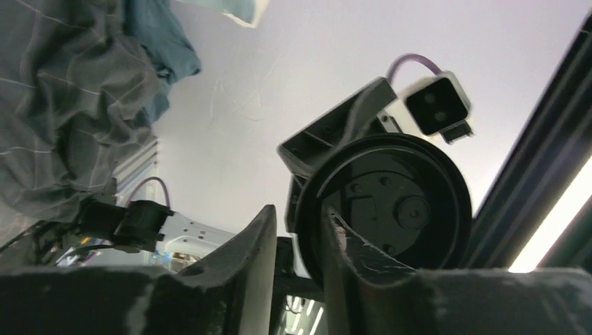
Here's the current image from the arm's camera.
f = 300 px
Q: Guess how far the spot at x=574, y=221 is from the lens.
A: Roughly 155.2 centimetres.
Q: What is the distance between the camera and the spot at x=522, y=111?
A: Roughly 76.1 centimetres.
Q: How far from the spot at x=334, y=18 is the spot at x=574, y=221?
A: Roughly 171.6 centimetres.
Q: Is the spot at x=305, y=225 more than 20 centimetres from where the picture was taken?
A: No.
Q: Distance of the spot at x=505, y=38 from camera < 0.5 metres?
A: No.
